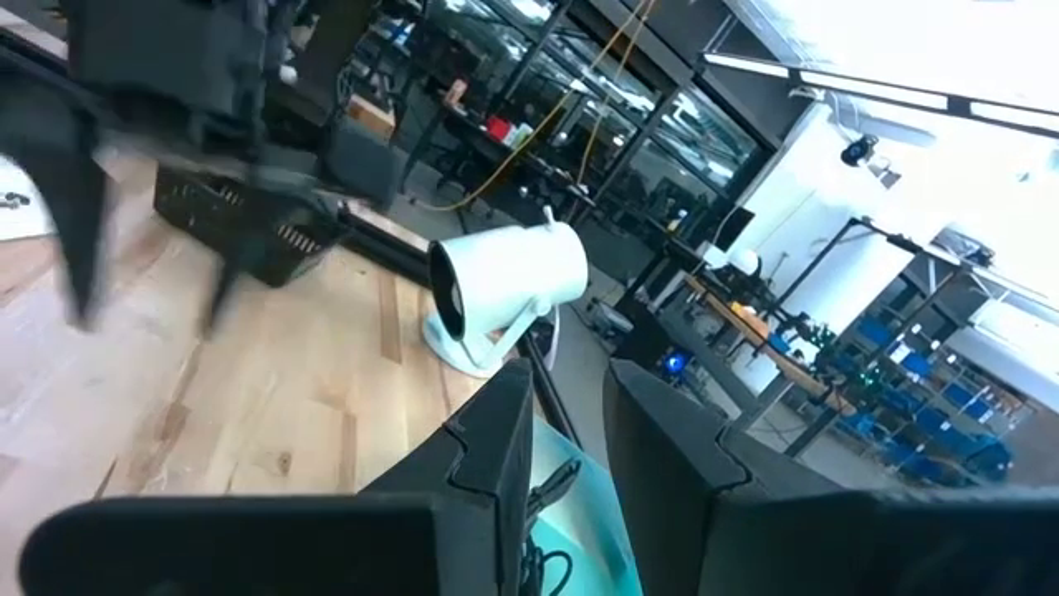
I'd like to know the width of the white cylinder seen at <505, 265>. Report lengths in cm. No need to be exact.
roughly 9 cm
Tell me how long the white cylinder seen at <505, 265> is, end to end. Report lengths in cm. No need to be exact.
roughly 17 cm
